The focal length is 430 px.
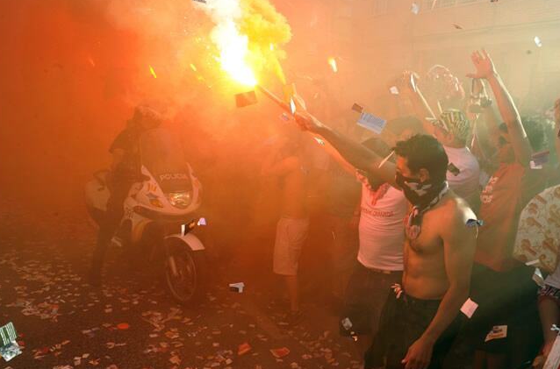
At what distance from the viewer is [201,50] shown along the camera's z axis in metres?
8.26

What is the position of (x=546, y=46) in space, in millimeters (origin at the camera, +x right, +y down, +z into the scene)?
(9484, -4904, 15230)

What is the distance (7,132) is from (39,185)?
6.58ft

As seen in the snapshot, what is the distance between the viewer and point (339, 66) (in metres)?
16.5

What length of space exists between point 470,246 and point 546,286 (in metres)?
1.06

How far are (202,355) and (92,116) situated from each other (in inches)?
327

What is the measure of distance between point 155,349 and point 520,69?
16.5 metres

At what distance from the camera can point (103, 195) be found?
6481 millimetres

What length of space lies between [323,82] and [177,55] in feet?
13.8

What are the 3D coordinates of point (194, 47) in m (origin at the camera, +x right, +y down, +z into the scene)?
(-1.76, -2.82, 8.83)

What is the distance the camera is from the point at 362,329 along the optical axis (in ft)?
14.1

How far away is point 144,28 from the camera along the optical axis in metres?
10.1

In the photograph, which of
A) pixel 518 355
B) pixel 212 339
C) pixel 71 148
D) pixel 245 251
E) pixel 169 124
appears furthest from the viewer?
pixel 71 148

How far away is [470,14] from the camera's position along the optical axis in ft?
55.8

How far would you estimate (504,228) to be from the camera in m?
4.15

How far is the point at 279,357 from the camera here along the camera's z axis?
4746 mm

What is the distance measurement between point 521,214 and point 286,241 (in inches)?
109

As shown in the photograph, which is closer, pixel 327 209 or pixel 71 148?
pixel 327 209

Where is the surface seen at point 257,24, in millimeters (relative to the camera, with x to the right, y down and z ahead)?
(-256, -1826, 4899)

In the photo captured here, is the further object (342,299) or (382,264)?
(342,299)

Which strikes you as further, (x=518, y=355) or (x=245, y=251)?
(x=245, y=251)

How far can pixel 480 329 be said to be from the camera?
417 cm

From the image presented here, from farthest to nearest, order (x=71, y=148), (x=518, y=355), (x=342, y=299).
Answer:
(x=71, y=148), (x=342, y=299), (x=518, y=355)
